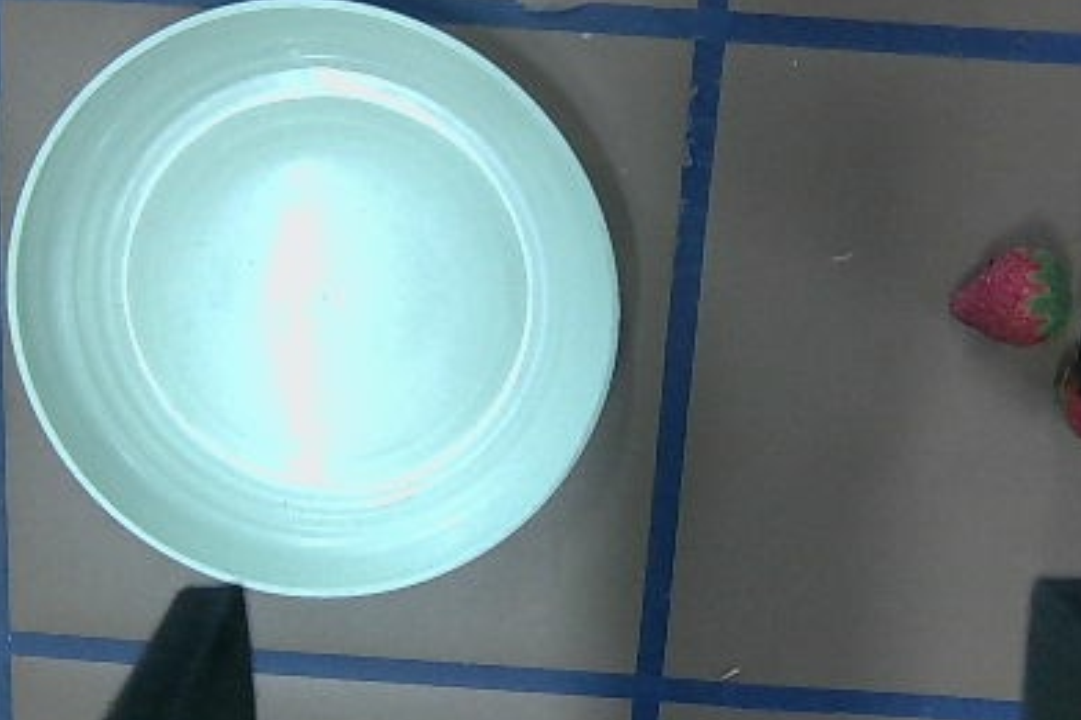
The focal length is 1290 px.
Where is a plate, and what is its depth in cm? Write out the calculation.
Position in the image: (315, 285)
Edge pixels: (9, 296), (616, 296)
Apparent size = 616 - 9 = 607 px
Real size: about 19.8 cm
Depth = focal length * real size / apparent size = 1290 * 19.8 / 607 = 42.1 cm
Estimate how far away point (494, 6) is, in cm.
42.1
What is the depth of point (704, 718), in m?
0.474
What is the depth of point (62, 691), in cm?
47.8
